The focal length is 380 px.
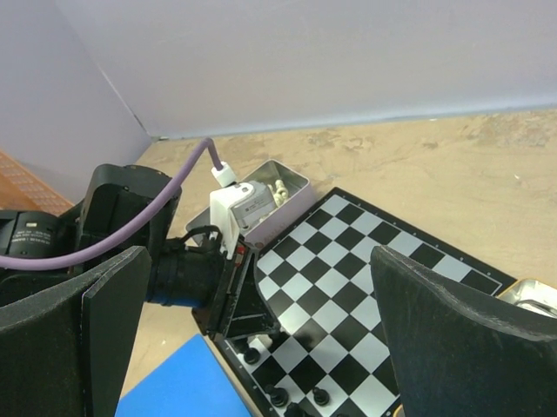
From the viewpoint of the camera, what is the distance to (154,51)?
2.612ft

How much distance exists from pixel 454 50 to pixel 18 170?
0.756 meters

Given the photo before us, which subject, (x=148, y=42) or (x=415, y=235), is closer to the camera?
(x=415, y=235)

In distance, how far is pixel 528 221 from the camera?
17.66 inches

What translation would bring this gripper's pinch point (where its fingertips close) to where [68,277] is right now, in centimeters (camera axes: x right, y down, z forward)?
(-14.8, 3.4, 12.3)

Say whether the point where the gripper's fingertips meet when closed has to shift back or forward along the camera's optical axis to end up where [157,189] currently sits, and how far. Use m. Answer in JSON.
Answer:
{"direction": "forward", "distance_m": 0.145}

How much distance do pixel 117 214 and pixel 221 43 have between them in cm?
54.4

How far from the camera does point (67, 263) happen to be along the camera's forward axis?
0.259 meters

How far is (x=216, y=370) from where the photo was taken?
0.450m

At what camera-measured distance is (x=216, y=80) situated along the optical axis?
79.4 centimetres

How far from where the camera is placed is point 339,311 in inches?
17.14

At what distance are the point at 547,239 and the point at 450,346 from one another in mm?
423

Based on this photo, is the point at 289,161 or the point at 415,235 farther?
the point at 289,161

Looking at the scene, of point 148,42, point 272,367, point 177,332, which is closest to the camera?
point 272,367

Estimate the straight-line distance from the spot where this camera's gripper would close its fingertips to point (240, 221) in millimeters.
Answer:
193

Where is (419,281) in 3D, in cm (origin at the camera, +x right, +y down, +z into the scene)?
(3.9, 2.0, 10.5)

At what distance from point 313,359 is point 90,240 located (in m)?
0.260

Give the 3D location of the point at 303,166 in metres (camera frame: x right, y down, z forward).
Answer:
(0.043, -0.075, 0.679)

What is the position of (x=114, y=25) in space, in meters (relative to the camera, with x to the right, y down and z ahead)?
(-0.347, -0.387, 0.784)

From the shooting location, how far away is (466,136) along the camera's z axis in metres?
0.580

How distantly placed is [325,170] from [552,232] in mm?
328

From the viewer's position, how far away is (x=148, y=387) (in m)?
0.470

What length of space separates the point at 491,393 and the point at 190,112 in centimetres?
89.9

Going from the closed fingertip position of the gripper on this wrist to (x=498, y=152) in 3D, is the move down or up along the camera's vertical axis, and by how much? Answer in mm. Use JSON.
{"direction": "up", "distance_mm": 96}

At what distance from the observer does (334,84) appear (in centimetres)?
70.1

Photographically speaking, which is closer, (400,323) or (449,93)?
(400,323)

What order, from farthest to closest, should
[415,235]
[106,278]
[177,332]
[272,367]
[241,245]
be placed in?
[177,332], [415,235], [272,367], [241,245], [106,278]
